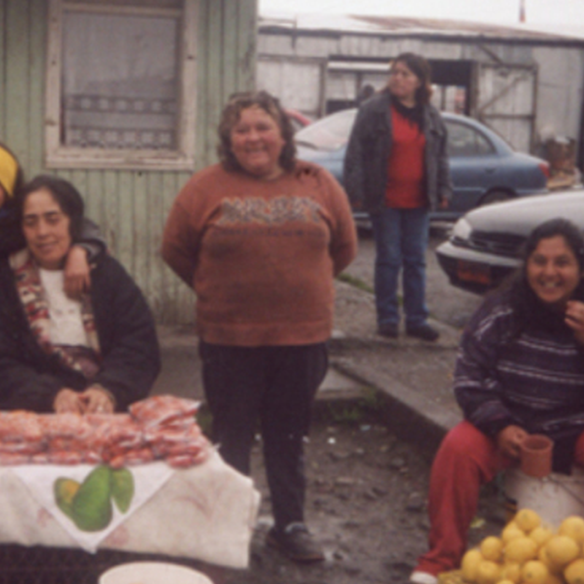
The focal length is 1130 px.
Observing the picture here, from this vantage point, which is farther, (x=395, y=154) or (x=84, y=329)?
(x=395, y=154)

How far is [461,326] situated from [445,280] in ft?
8.52

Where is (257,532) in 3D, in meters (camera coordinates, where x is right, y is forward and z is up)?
(-0.15, 5.04, -1.06)

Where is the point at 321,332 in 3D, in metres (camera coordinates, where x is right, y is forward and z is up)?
(0.12, 4.49, -0.16)

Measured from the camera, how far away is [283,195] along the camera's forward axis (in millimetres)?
4391

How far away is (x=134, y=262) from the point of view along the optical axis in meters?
7.60

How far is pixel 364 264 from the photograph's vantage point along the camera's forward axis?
12.7 m

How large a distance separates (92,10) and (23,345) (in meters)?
3.71

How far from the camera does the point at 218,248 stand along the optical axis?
435cm

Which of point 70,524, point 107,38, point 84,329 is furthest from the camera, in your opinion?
point 107,38

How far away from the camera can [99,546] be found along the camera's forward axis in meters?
3.53

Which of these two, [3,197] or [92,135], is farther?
[92,135]

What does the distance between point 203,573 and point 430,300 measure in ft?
23.9

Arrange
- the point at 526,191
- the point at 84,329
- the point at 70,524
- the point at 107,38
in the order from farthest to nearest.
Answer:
the point at 526,191, the point at 107,38, the point at 84,329, the point at 70,524

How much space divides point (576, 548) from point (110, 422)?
1.59 meters

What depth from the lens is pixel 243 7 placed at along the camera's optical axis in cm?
761

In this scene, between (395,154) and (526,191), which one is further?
(526,191)

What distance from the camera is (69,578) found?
12.0ft

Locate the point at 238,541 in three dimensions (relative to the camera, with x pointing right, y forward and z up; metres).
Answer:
(-0.17, 3.64, -0.80)

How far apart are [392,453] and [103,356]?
7.77ft

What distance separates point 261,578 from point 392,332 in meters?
3.78

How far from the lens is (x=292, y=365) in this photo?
14.8ft

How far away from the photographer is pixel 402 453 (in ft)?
20.5
